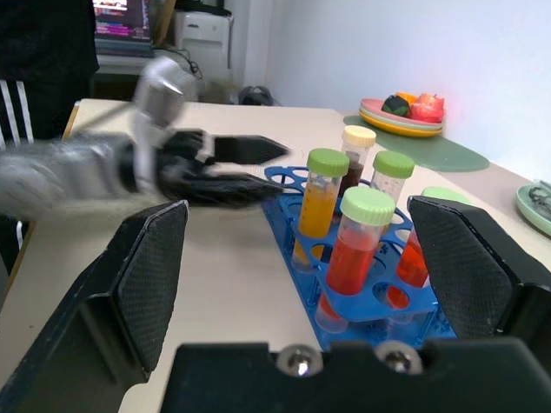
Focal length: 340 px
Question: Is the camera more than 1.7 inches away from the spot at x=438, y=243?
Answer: Yes.

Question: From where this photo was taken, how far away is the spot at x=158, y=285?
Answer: 3.1 inches.

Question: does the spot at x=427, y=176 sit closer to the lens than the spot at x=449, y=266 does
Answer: No.

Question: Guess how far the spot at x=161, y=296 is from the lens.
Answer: 3.1 inches.

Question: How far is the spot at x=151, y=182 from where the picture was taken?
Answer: 11.3 inches.

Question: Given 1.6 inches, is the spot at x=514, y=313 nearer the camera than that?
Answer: No.

